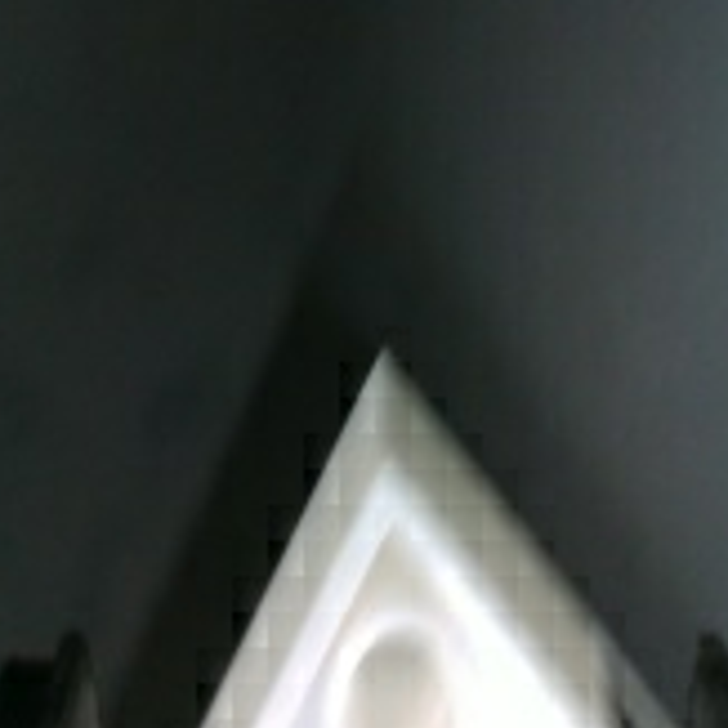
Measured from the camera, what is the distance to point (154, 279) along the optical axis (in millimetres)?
169

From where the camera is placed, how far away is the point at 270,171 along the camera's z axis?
0.163m

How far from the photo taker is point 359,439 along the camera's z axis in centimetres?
17.3

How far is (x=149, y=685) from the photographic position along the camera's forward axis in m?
0.194

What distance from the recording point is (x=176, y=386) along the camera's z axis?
0.573 feet

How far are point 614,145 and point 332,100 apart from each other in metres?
0.064

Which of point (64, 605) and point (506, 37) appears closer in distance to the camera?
point (506, 37)

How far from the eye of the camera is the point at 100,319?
0.561 ft

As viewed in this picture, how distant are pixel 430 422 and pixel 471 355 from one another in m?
0.014

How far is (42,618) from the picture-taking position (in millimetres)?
189

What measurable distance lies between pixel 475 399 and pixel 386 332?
2.4cm

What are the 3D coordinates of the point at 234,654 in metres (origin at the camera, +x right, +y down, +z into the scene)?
(-0.035, 0.044, 0.192)

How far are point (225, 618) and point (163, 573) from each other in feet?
0.058

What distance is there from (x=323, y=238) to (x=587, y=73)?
63 millimetres

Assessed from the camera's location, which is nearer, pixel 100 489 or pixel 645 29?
pixel 645 29

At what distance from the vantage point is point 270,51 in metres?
0.157

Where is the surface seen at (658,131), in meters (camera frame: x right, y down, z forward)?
(0.066, -0.030, 0.160)

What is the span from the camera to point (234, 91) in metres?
0.159

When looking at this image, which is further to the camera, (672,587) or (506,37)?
(672,587)

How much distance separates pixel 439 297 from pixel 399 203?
0.054ft

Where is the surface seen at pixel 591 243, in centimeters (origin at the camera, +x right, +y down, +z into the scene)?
(5.3, -1.6, 16.6)
